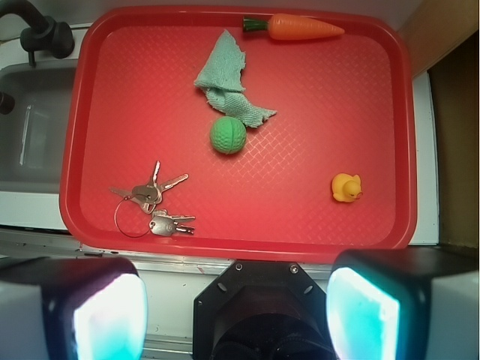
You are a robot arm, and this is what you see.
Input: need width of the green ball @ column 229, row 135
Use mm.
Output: 43 millimeters
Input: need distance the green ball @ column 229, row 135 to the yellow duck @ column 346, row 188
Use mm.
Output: 150 millimeters
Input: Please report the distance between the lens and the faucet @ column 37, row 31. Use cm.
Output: 29.0 centimeters
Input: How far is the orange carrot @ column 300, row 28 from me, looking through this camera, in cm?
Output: 30.1 centimeters
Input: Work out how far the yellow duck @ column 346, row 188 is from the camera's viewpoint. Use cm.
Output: 28.5 centimeters
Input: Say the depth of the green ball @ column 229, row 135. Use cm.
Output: 28.3 centimeters
